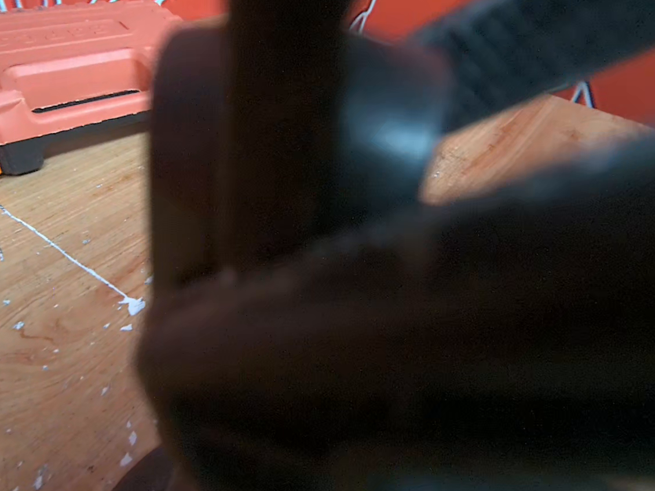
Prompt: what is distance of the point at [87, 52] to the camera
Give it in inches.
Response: About 11.0 inches

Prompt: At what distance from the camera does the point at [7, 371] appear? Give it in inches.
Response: About 6.2 inches

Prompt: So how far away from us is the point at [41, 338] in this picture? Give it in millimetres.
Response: About 172 millimetres

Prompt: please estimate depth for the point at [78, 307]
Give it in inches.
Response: About 7.4 inches

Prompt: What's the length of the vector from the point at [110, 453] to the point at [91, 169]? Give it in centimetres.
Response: About 20.6 centimetres

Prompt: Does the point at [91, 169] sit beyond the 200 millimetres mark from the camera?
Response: Yep

